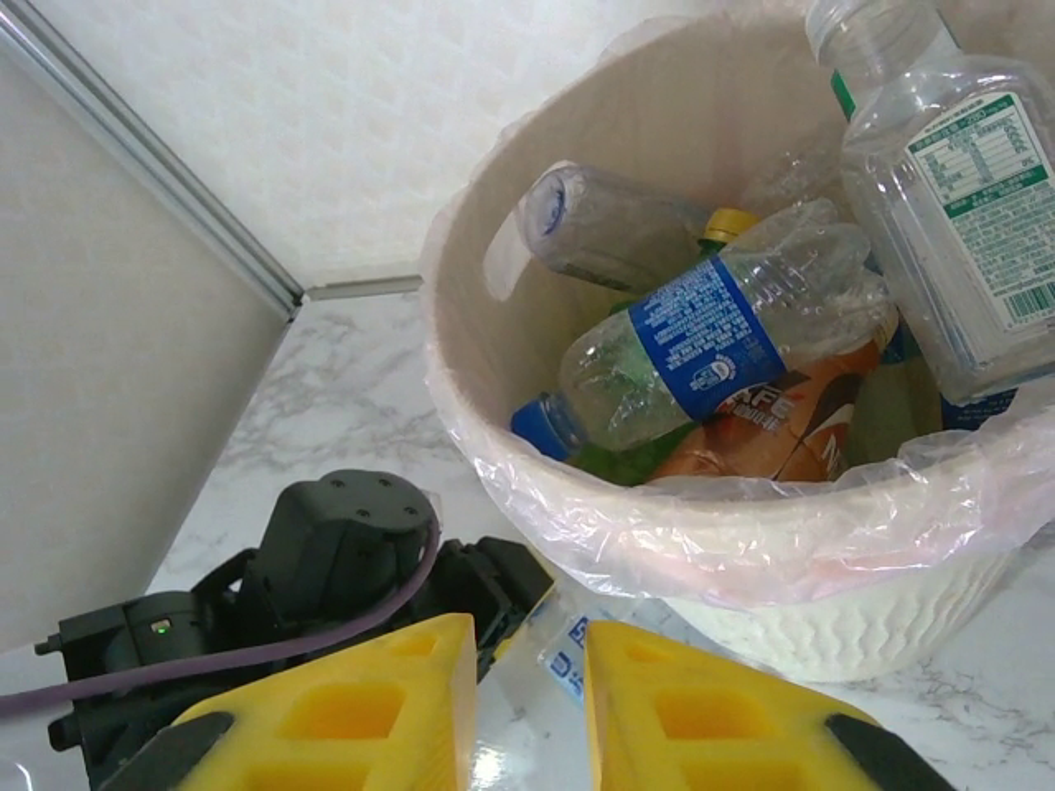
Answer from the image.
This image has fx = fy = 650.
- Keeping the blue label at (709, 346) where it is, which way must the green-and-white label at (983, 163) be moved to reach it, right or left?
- left
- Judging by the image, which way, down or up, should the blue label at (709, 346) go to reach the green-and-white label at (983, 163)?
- up
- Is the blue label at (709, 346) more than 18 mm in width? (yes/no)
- yes
